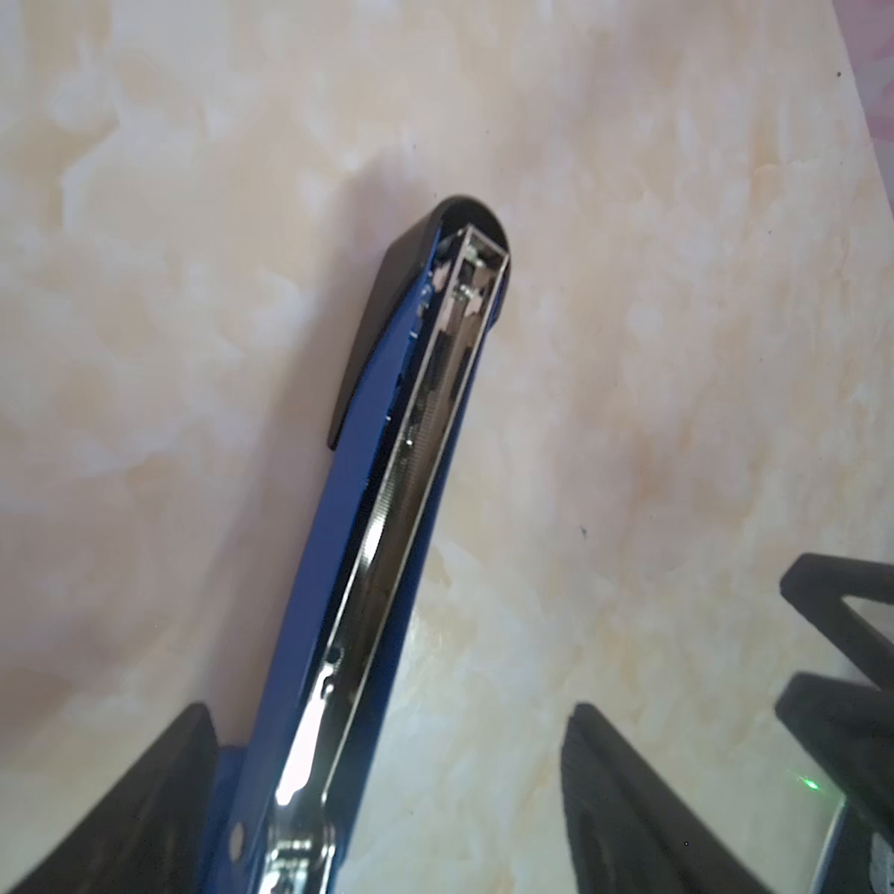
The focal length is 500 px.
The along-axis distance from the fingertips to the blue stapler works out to 0.008 m.
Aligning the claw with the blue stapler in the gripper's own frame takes 0.038 m to the left and 0.039 m down.
